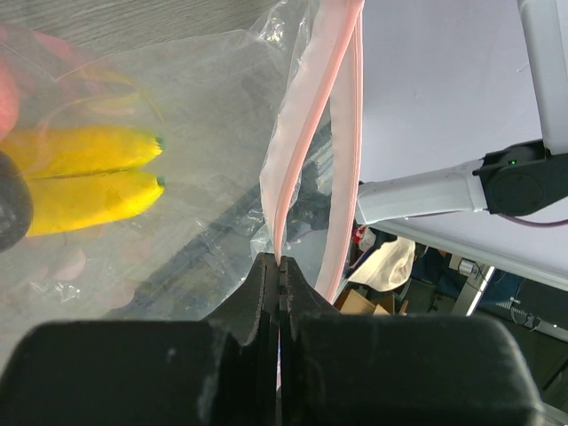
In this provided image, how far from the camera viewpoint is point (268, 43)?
1.586 feet

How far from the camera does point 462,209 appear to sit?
46.2 centimetres

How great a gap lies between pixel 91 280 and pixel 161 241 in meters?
0.090

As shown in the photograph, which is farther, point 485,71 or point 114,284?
point 485,71

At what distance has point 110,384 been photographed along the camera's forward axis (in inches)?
1.19

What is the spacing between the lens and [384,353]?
1.26 inches

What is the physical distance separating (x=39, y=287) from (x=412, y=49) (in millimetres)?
711

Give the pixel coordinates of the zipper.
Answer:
(297, 133)

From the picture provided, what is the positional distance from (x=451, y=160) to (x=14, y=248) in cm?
77.5

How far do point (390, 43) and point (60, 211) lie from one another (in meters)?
0.677

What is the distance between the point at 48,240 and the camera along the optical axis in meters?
0.311

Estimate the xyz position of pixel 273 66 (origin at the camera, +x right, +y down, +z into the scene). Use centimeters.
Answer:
(-1.6, -21.8, 50.9)

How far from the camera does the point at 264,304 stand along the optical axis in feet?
0.289

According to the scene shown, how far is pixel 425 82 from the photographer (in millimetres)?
699

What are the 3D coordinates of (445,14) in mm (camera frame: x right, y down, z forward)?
(286, -356, 611)

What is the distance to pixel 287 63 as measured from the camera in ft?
1.746

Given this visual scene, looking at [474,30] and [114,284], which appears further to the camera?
[474,30]

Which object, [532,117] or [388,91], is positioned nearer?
[532,117]
